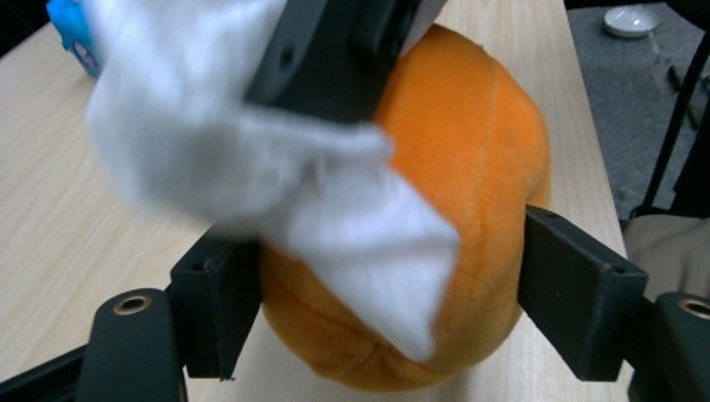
Input: i need the depth for the point at [642, 340]
Output: About 6.4 cm
Input: Relative to the camera, is the point at [603, 92] nearer than the orange plush ball at [468, 193]? True or false?
Output: False
Input: Compute the depth of the point at [493, 365] in camera coordinates.
Output: About 15.3 cm
Input: Which one is deeper in the image, the point at [504, 347] or the point at [29, 257]?
Output: The point at [29, 257]
Input: What's the distance from my viewpoint to the point at [509, 188]?
Output: About 7.1 cm
